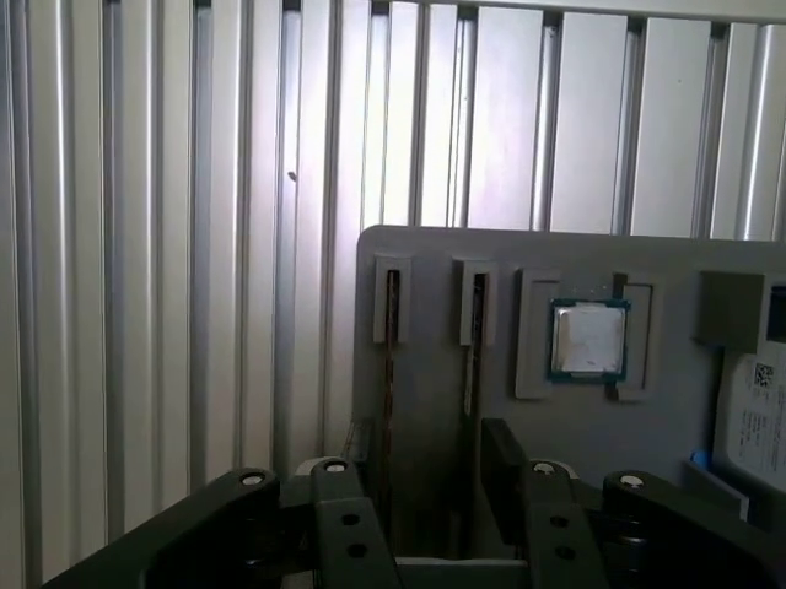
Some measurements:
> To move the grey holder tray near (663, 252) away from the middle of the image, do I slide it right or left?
right
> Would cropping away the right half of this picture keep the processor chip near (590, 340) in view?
no
